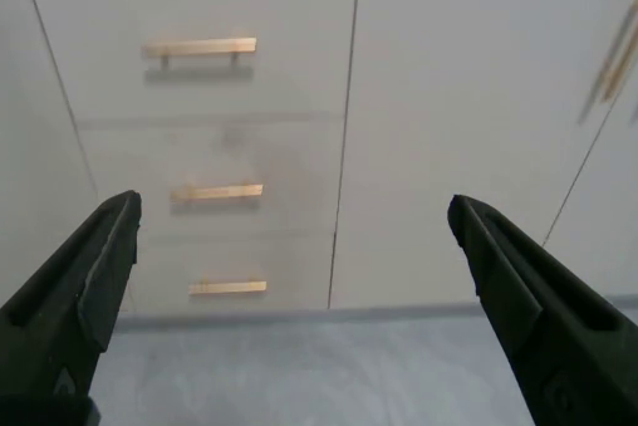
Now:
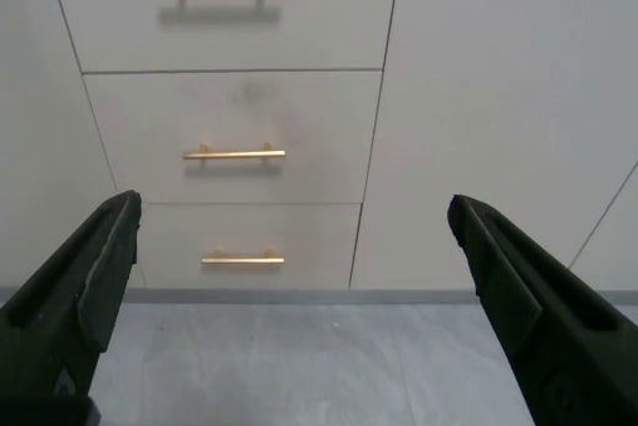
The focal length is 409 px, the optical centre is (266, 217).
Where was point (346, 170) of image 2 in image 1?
[319, 201]
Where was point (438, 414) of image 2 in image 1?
[416, 423]
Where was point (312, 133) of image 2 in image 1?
[286, 171]
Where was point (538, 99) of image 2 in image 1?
[483, 135]
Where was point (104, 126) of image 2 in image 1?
[96, 170]
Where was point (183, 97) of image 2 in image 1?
[169, 143]
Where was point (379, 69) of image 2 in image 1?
[342, 115]
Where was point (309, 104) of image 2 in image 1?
[282, 146]
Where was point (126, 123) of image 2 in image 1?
[116, 167]
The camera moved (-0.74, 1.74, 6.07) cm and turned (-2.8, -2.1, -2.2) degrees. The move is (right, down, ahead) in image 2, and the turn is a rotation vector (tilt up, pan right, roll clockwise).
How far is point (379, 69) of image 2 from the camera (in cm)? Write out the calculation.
Match in image 1: (342, 115)
Lens distortion: small
With the camera's turn undone = (342, 115) rotated by (2.8, 2.1, 2.2) degrees = (363, 96)
Shift in y = 96 - 69 = 27 px
Pixels from centre = 96 - 217 = -121 px
Depth = (focal length · move down - pixels from centre · move ahead) / shift = (409 · 1.74 - (-121) · 6.07) / 27 = (711.66 - (-734.47)) / 27 = 1446.13 / 27 = 53.6 cm
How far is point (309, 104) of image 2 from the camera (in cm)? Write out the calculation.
Match in image 1: (282, 146)
Lens distortion: small
With the camera's turn undone = (282, 146) rotated by (2.8, 2.1, 2.2) degrees = (300, 126)
Shift in y = 126 - 104 = 22 px
Pixels from centre = 126 - 217 = -91 px
Depth = (focal length · move down - pixels from centre · move ahead) / shift = (409 · 1.74 - (-91) · 6.07) / 22 = (711.66 - (-552.37)) / 22 = 1264.03 / 22 = 57.5 cm
